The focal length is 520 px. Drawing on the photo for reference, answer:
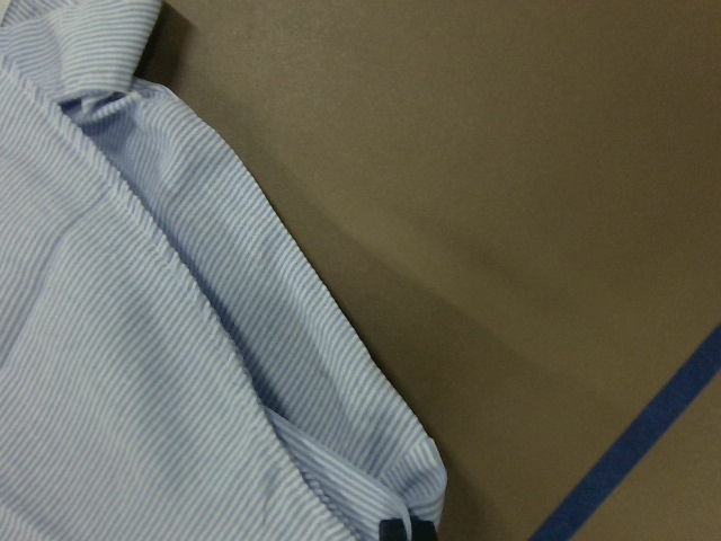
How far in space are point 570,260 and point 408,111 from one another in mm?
81

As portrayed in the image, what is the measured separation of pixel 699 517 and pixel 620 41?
16.5 centimetres

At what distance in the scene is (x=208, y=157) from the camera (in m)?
0.198

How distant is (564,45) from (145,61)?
165 mm

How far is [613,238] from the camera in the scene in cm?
18.1

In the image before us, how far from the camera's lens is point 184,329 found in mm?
184

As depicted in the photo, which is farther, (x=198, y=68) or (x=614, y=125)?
(x=198, y=68)

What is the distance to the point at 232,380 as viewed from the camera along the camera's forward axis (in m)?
0.176

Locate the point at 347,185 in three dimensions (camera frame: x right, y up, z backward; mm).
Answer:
(-5, 32, -199)

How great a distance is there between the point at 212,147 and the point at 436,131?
0.085 meters

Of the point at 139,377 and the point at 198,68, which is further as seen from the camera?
the point at 198,68

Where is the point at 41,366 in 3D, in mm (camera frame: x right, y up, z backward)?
(-120, -37, -195)

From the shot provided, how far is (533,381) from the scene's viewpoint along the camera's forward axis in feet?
0.601

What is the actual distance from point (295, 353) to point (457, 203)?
0.081 m

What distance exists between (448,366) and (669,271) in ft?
0.269

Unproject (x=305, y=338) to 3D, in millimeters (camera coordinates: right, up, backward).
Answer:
(-20, -25, -190)

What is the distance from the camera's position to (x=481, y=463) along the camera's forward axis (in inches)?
7.27

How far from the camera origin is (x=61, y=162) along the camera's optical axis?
20.4cm

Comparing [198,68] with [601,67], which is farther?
[198,68]

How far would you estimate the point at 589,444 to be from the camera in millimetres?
179

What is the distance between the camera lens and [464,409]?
18.7cm
